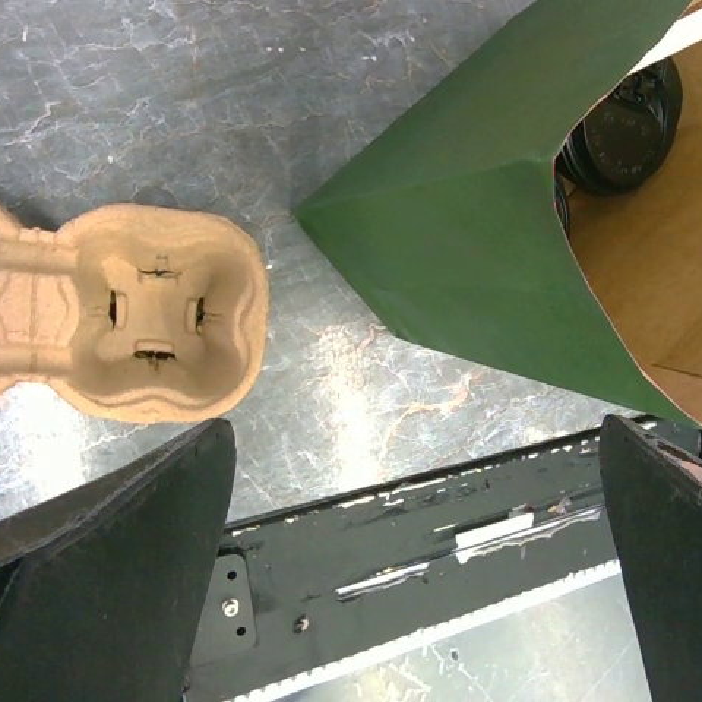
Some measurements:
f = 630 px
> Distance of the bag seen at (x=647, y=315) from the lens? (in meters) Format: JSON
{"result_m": 0.280}
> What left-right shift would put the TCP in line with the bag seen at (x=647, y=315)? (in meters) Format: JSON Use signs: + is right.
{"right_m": 0.102}
